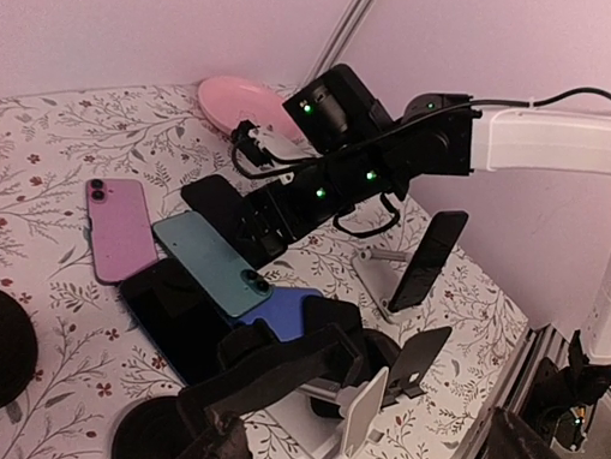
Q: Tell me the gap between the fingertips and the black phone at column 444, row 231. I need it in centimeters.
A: ~40.0 cm
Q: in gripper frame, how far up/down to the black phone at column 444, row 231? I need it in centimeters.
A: 12.5 cm down
